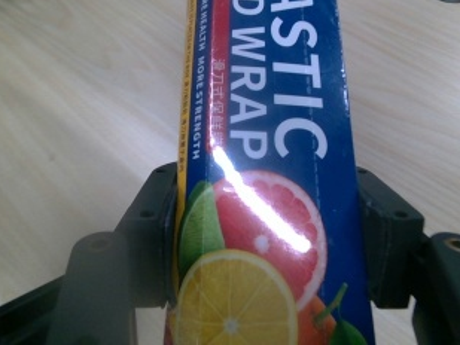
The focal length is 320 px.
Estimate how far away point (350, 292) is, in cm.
6.5
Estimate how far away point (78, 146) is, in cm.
25.7
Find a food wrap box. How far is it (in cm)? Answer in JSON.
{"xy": [270, 269], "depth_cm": 6.3}
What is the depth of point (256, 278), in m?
0.062
